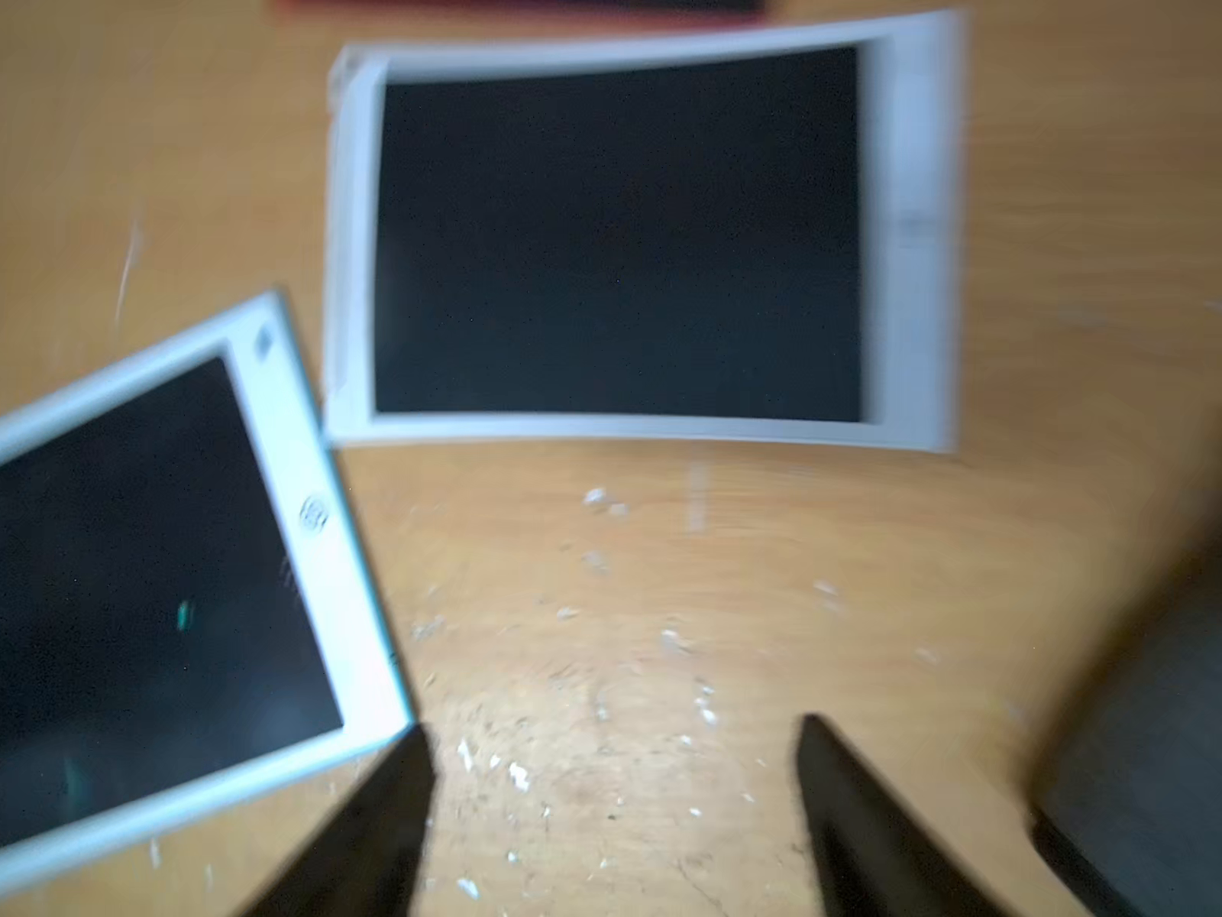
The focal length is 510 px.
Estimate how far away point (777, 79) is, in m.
0.209
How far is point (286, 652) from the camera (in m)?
0.226
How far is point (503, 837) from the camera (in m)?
0.214
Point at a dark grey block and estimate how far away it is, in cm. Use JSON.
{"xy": [1194, 700], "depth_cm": 16.1}
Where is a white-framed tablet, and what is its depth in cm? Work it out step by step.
Pixel: (614, 239)
Opposite edges: (327, 224), (958, 232)
Apparent span = sqrt((958 - 327)^2 + (232 - 224)^2) = 631 px
Physical span: about 26.3 cm
Depth = focal length * physical span / apparent span = 510 * 26.3 / 631 = 21.3 cm
